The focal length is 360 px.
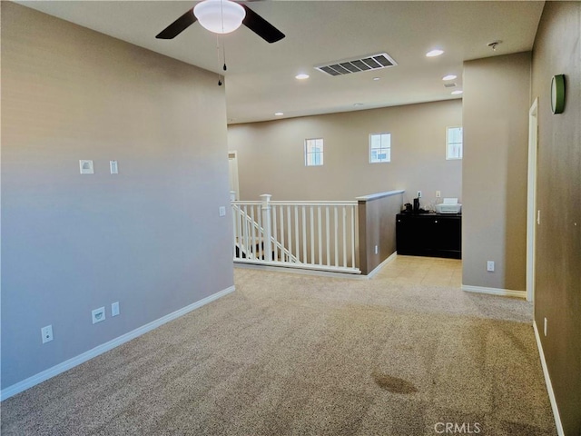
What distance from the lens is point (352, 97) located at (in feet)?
19.9

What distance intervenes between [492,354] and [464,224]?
1.92 m

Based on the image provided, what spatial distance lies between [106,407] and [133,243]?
150 cm

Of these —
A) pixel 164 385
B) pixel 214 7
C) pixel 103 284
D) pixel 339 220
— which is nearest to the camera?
pixel 214 7

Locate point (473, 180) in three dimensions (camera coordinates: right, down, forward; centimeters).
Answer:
(216, -45, 430)

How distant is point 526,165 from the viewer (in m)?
4.01

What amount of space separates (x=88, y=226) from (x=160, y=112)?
1.37 m

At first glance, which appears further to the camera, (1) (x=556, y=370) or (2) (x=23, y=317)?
(2) (x=23, y=317)

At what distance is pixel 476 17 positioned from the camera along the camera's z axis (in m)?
3.03

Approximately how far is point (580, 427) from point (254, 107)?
243 inches

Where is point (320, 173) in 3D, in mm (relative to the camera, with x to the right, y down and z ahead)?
(638, -952, 7859)

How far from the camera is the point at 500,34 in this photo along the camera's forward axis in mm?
3412

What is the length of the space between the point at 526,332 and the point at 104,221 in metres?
3.85

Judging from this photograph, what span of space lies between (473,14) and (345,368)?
3.00 meters

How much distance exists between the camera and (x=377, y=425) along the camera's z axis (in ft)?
6.86

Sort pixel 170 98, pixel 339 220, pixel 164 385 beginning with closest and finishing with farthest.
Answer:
1. pixel 164 385
2. pixel 170 98
3. pixel 339 220

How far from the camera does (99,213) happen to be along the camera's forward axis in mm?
3133

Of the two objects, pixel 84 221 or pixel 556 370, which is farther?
pixel 84 221

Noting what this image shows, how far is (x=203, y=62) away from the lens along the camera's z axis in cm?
400

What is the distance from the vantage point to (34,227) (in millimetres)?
2682

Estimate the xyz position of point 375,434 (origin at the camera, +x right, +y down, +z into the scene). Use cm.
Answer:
(47, 120, 202)

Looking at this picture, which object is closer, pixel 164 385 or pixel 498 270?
pixel 164 385

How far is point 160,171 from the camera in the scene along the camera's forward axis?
3.72m
